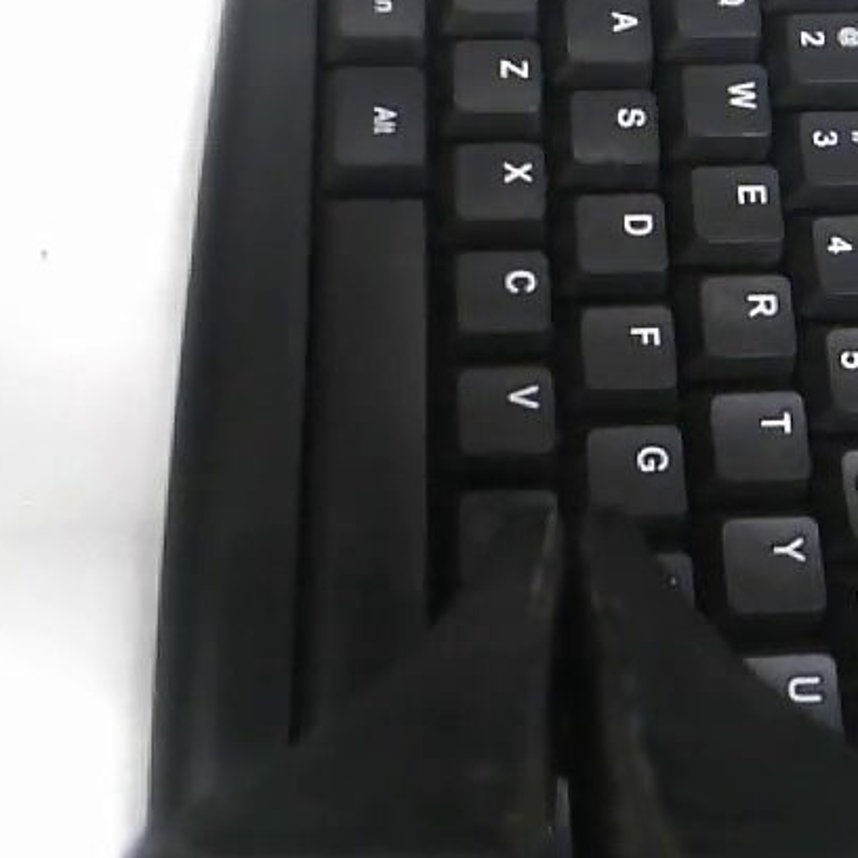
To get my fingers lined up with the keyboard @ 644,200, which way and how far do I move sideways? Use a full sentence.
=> The lateral move that lines the hand up with the keyboard @ 644,200 is 1.3 centimetres right.
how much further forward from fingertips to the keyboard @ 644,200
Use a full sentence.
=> Projected onto the approach axis, the distance from the fingertips to the keyboard @ 644,200 comes to 6.4 centimetres.
